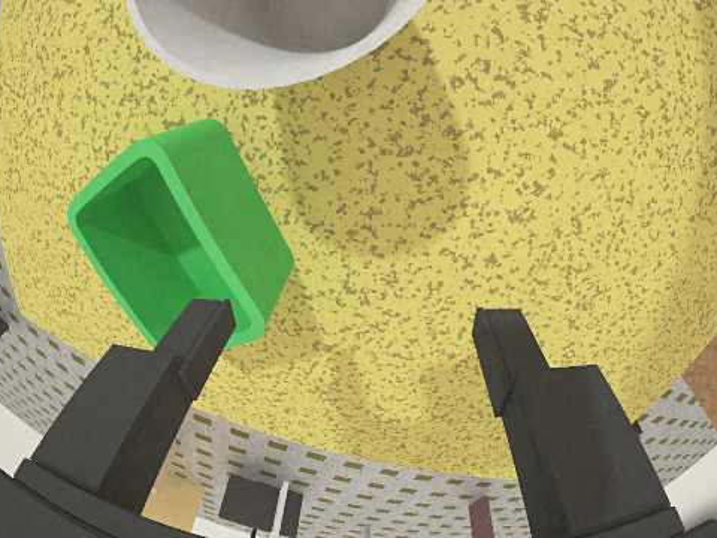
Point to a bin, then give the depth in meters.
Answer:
[165,245], 0.203 meters

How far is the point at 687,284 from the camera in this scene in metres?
0.19

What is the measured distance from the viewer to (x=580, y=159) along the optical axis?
15.9cm

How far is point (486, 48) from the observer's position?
0.14m

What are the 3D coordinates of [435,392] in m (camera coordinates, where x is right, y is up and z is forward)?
(0.060, -0.097, 0.259)

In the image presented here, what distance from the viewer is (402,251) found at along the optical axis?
199 mm

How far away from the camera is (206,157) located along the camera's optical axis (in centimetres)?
14.6

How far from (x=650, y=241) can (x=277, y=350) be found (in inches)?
10.93

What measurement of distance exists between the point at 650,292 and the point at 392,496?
2524mm

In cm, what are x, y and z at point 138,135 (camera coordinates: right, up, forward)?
(-13.5, 8.0, 17.3)

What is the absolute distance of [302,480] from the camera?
2.08 m

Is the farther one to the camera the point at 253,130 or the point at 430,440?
the point at 430,440

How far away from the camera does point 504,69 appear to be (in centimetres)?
14.2

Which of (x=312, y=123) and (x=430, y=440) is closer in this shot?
(x=312, y=123)

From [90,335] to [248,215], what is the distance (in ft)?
0.82

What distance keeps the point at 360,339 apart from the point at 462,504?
275.5 centimetres

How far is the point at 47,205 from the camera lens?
20.2cm
